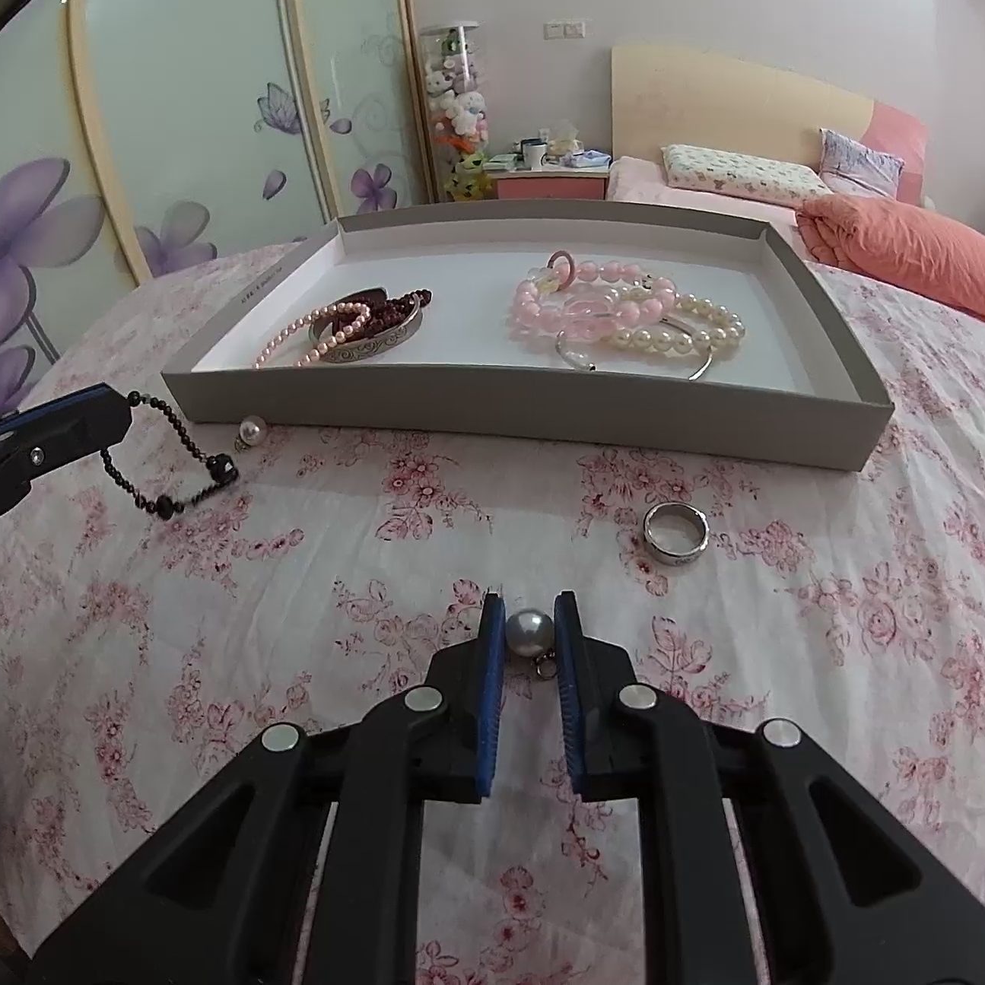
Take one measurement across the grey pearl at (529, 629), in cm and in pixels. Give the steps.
True size ≈ 1.3 cm
Edges: (529, 608), (529, 659)
Size in the image = 659 - 608 = 51 px
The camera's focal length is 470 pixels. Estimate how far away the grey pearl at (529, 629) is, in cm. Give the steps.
Distance from the camera = focal length · true size / size in the image = 470 · 1.3 / 51 = 12.0 cm
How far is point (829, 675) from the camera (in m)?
0.11
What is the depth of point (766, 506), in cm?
14.8
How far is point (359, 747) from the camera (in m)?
0.06
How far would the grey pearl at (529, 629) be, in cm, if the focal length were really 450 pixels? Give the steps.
Distance from the camera = focal length · true size / size in the image = 450 · 1.3 / 51 = 11.5 cm
